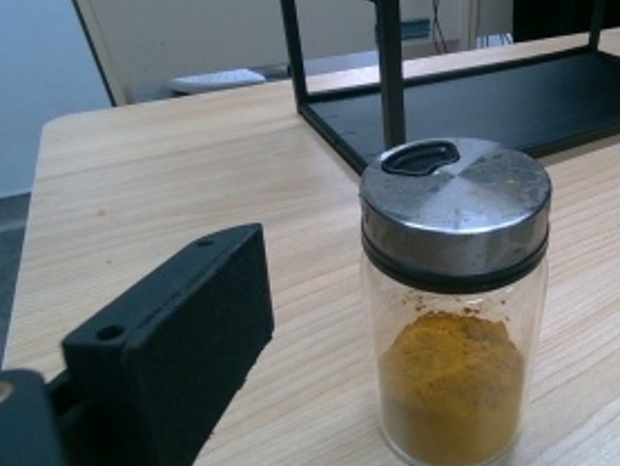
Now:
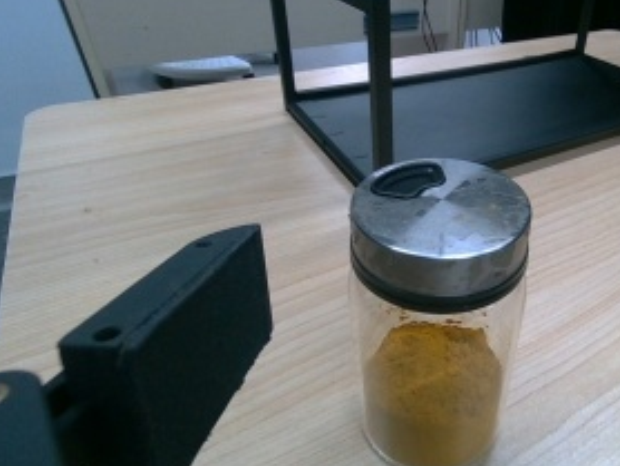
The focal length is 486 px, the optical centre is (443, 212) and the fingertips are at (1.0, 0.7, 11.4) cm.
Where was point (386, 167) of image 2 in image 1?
[396, 147]
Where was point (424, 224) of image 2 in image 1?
[439, 199]
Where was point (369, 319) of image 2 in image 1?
[383, 312]
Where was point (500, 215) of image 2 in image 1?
[518, 189]
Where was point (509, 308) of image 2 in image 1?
[530, 293]
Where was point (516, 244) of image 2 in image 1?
[536, 218]
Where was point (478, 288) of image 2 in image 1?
[497, 266]
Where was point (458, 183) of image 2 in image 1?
[473, 160]
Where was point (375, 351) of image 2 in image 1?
[391, 344]
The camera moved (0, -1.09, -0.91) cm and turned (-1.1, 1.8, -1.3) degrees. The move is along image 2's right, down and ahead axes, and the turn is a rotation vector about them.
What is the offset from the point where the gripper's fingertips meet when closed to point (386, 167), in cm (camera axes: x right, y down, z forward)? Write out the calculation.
In image 1: (396, 147)
Lens distortion: small
With the camera's turn undone = (396, 147) rotated by (1.1, -1.8, 1.3) degrees = (382, 136)
Shift in y = 136 - 167 = -31 px
Pixels from centre = 136 - 212 = -76 px
Depth = (focal length * move down - pixels from centre * move ahead) / shift = (486 * (-1.09) - (-76) * (-0.91)) / (-31) = (-529.74 - 69.16) / (-31) = -598.9 / (-31) = 19.3 cm
Right of the camera = (x - centre x) * depth / focal length = (386 - 443) * 19.3 / 486 = -2.3 cm
Down from the camera = (y - centre y) * depth / focal length = (167 - 212) * 19.3 / 486 = -1.8 cm
Offset = (right, down, depth) - fingertips = (-2.3, -1.8, 19.3) - (1.0, 0.7, 11.4) = (-3.3, -2.5, 7.9) cm
Between the fingers? no
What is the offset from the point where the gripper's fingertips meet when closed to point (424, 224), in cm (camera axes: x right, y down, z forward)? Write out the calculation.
In image 1: (439, 199)
Lens distortion: small
With the camera's turn undone = (439, 199) rotated by (1.1, -1.8, 1.3) degrees = (424, 189)
Shift in y = 189 - 224 = -35 px
Pixels from centre = 189 - 212 = -23 px
Depth = (focal length * move down - pixels from centre * move ahead) / shift = (486 * (-1.09) - (-23) * (-0.91)) / (-35) = (-529.74 - 20.93) / (-35) = -550.67 / (-35) = 15.7 cm
Right of the camera = (x - centre x) * depth / focal length = (424 - 443) * 15.7 / 486 = -0.6 cm
Down from the camera = (y - centre y) * depth / focal length = (224 - 212) * 15.7 / 486 = 0.4 cm
Offset = (right, down, depth) - fingertips = (-0.6, 0.4, 15.7) - (1.0, 0.7, 11.4) = (-1.6, -0.3, 4.3) cm
Between the fingers? no
